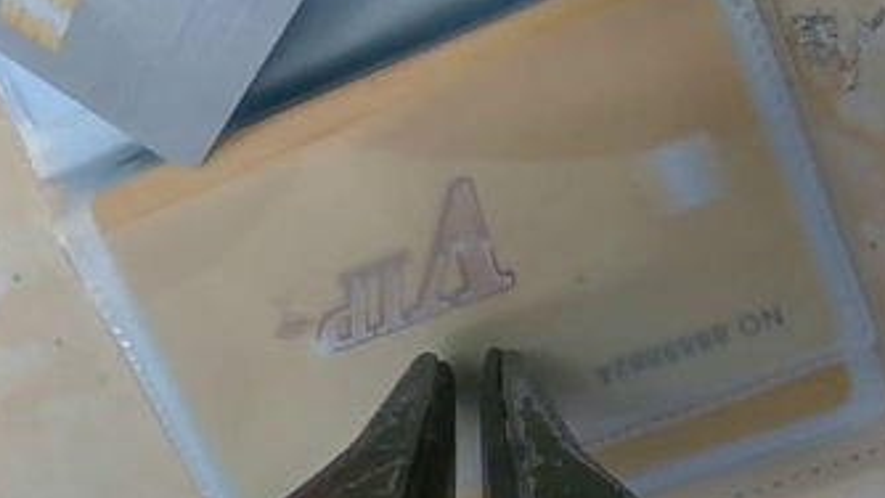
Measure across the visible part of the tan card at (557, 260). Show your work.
Physical size ≈ 8.8 cm
Endpoints: (169, 422), (781, 167)
Size in the image = √((781 - 169)² + (422 - 167)²) = 663 px
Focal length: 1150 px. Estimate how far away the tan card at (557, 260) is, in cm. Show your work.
Depth = focal length · physical size / size in the image = 1150 · 8.8 / 663 = 15.3 cm
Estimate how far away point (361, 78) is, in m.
0.142
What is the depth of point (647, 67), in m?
0.137
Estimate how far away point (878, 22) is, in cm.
14.7
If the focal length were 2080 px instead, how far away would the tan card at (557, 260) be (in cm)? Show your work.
Depth = focal length · physical size / size in the image = 2080 · 8.8 / 663 = 27.6 cm
